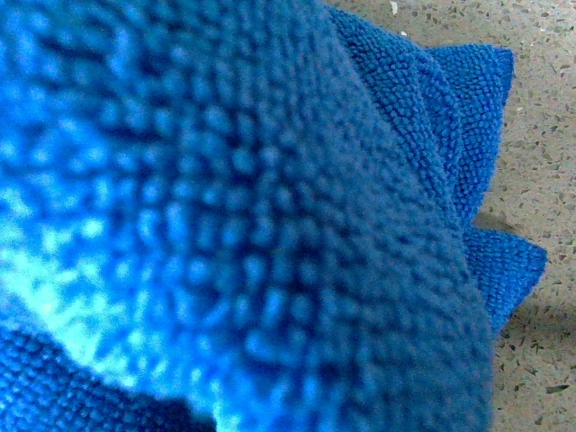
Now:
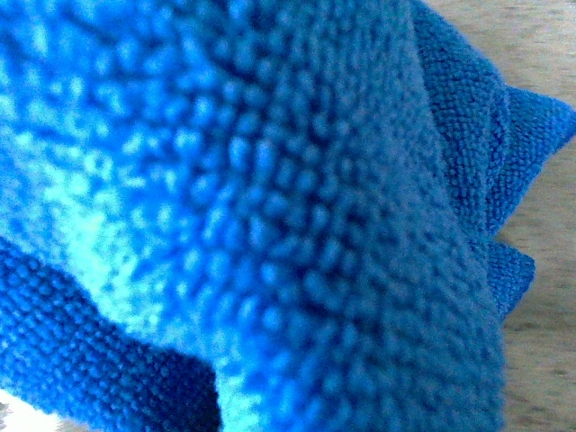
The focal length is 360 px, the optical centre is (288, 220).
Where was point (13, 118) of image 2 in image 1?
out of view
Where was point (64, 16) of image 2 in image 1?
out of view
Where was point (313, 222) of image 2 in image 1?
moved
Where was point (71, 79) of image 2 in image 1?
out of view
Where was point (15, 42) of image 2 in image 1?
out of view
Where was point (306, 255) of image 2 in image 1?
moved
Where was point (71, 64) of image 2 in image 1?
out of view
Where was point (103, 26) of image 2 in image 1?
out of view
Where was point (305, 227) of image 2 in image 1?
moved
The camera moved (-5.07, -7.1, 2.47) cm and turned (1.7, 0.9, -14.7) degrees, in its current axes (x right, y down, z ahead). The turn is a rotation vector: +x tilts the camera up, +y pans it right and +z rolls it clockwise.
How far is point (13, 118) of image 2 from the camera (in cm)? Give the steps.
Match in image 1: out of view, so can't triangulate
Depth ~ 3.8 cm
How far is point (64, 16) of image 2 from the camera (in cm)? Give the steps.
Match in image 1: out of view, so can't triangulate
Depth ~ 3.6 cm
